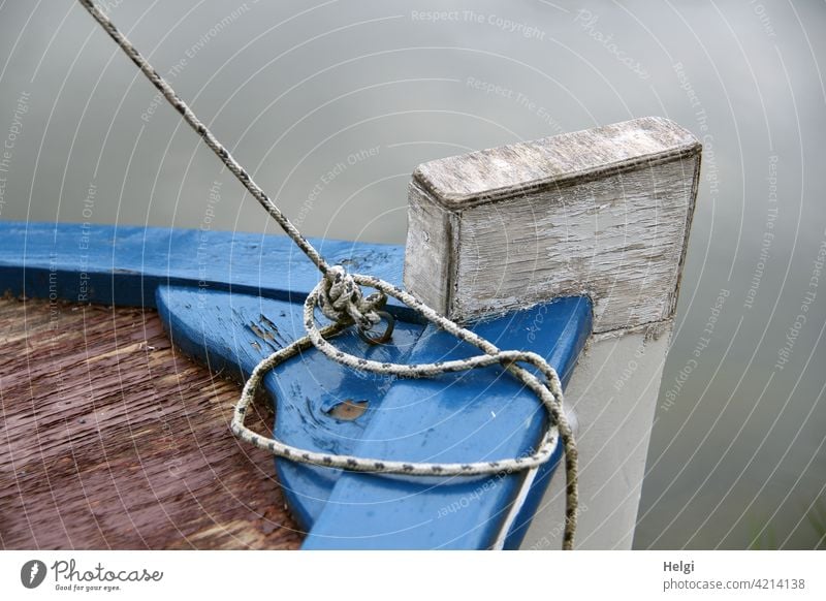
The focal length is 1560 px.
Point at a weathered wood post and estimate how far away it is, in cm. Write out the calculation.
Position in the image: (572, 250)
Endpoints: (544, 138), (628, 547)
Size in pixels = √((628 − 544)² + (547 − 138)²) = 418 px
Actual size ≈ 32.0 cm
Distance from the camera = focal length × actual size ÷ size in pixels = 1560 × 32.0 ÷ 418 = 119.4 cm
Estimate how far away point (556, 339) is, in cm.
114.6
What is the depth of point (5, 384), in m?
1.286
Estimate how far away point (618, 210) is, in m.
1.191
